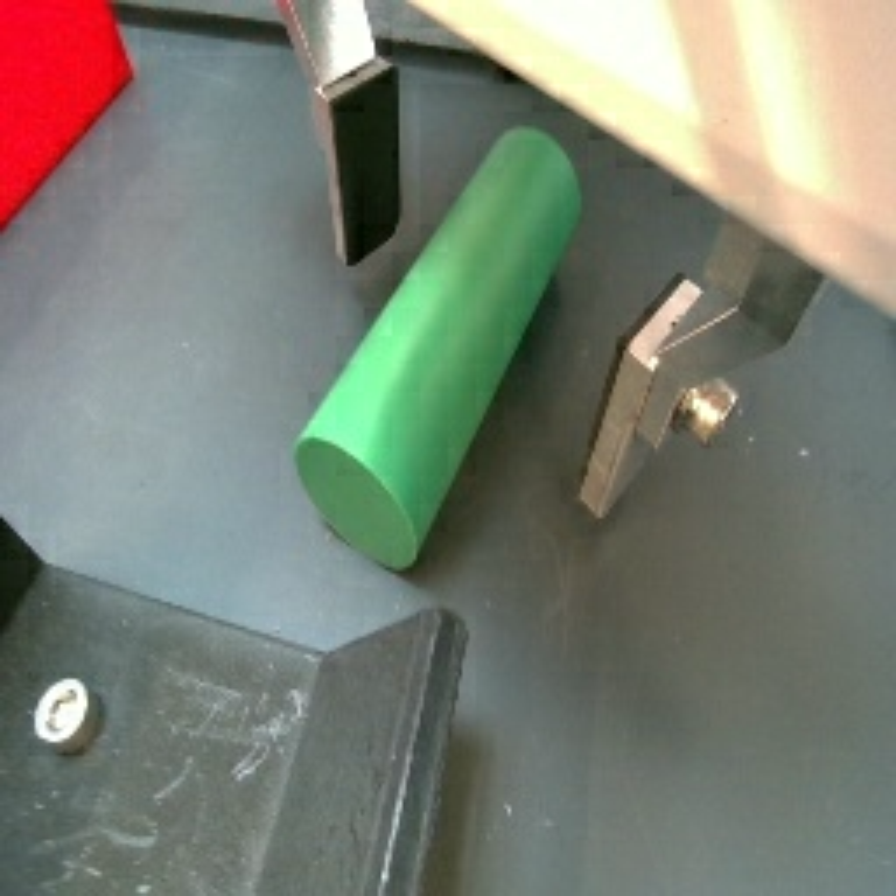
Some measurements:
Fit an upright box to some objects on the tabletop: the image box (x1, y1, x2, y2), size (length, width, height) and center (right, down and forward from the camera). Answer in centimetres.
1. green cylinder: [294, 130, 581, 570]; [9.9, 2.9, 3.2]; [0.4, -2.2, 14.5] cm

